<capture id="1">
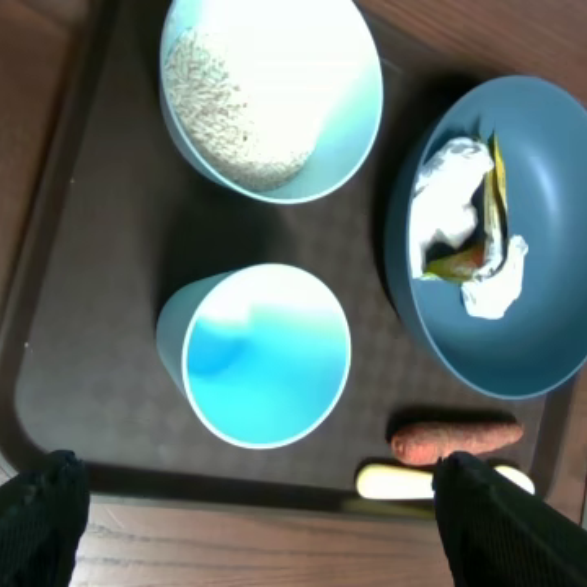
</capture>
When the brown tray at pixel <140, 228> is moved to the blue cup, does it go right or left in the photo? Right
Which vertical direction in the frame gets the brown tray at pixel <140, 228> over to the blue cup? Down
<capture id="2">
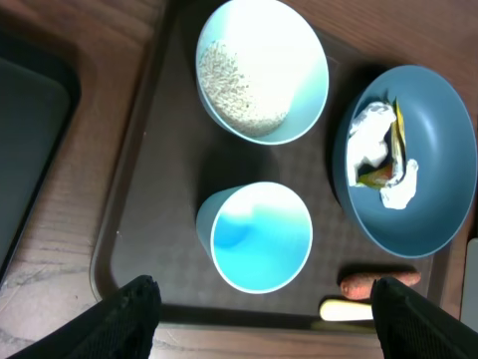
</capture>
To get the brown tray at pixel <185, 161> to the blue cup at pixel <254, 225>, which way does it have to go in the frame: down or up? Down
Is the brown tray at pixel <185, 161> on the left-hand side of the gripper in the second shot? Yes
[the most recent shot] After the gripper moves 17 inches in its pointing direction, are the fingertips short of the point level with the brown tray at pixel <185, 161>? No
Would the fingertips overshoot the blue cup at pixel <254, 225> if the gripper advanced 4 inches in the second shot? No
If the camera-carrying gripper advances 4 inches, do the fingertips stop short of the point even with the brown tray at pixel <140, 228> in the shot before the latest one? Yes
